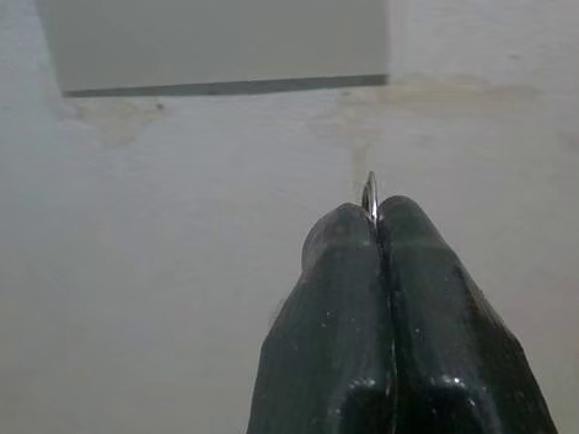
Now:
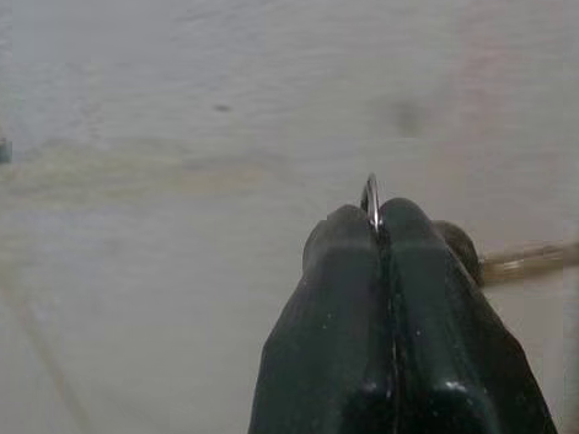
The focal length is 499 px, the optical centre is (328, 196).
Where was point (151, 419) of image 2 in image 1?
hidden
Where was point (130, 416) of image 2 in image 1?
hidden
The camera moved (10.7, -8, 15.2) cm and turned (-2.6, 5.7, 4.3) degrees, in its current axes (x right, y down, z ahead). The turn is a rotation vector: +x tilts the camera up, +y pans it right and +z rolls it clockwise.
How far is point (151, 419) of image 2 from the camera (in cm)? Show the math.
Match in image 1: hidden, so can't triangulate
Depth ≈ 34.3 cm
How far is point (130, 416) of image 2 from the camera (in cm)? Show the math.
Match in image 1: hidden, so can't triangulate
Depth ≈ 34.1 cm
